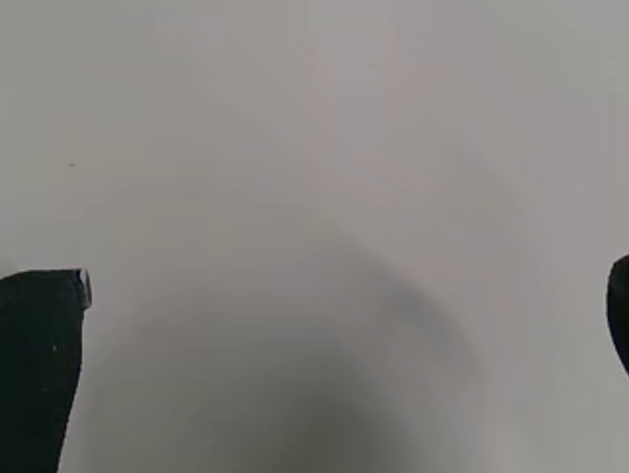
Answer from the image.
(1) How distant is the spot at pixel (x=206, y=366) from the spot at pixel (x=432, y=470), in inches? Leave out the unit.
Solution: 1.5
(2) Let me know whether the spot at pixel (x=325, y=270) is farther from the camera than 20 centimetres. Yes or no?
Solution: no
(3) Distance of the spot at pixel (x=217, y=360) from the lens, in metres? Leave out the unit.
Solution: 0.116
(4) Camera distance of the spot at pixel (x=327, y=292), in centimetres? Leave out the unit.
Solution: 13.0
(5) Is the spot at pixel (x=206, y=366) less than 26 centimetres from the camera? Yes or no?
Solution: yes
